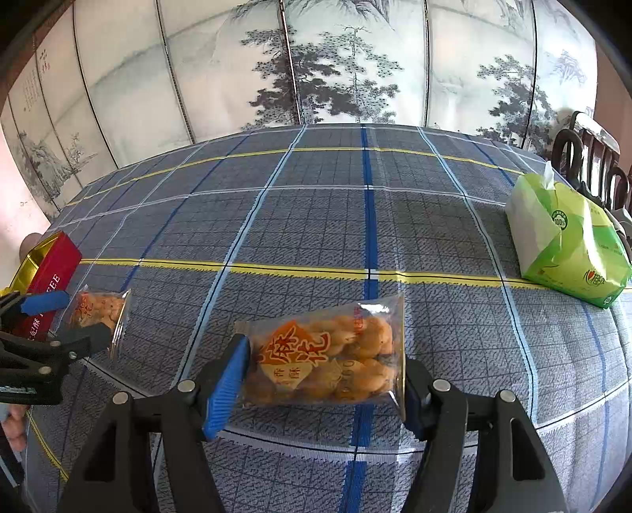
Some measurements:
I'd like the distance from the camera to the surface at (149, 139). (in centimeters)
81.8
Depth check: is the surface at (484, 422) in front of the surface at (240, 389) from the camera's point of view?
yes
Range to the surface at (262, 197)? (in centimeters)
23.2
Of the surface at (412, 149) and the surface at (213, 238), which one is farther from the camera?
surface at (412, 149)
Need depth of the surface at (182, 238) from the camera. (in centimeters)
20.5
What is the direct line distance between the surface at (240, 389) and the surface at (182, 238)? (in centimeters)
16.3
